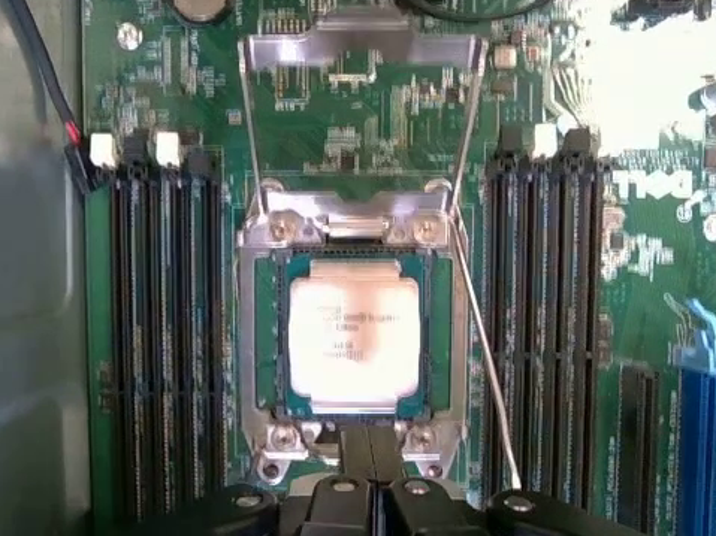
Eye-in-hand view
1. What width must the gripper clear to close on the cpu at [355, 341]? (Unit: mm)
43 mm, roughly.
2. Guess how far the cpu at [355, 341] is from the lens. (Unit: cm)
Close to 19.3 cm.
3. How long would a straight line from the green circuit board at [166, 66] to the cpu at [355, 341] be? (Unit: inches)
Best guess: 4.4 in.
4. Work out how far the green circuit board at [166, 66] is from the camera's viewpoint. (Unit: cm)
That's 19.7 cm.
